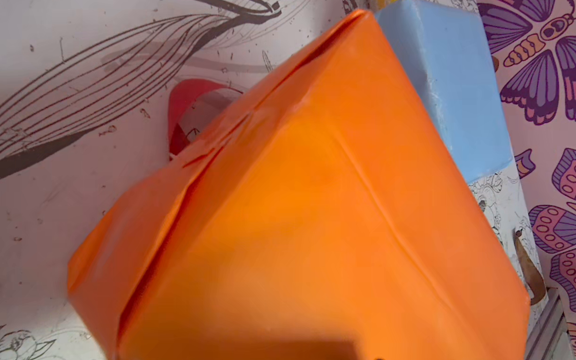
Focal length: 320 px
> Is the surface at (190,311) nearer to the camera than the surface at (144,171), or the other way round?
It's the surface at (190,311).
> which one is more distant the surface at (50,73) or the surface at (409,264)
The more distant is the surface at (50,73).
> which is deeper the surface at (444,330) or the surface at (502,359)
The surface at (502,359) is the farther one.
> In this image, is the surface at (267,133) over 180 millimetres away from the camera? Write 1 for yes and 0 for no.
0
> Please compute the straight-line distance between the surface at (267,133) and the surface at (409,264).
Close to 70 millimetres.
